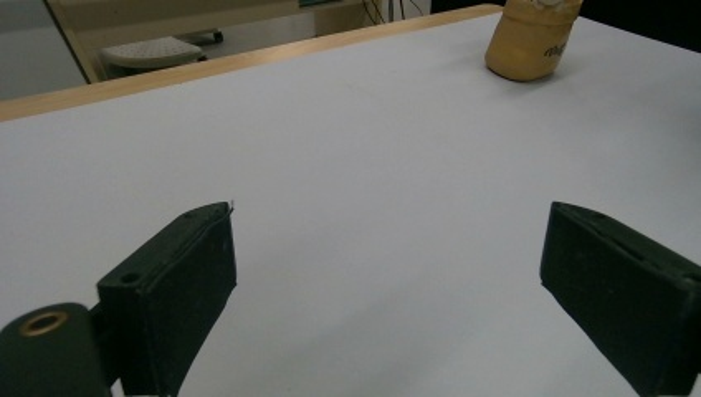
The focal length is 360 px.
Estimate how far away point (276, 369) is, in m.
0.172
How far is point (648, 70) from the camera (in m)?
0.424
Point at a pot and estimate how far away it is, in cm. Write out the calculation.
Location: (531, 40)
Endpoints: (497, 21), (564, 47)
Size in pixels = sqrt((564 - 497)^2 + (47 - 21)^2) = 72 px
Real size: about 7.4 cm
Depth = focal length * real size / size in pixels = 360 * 7.4 / 72 = 37.0 cm
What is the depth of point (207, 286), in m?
0.080
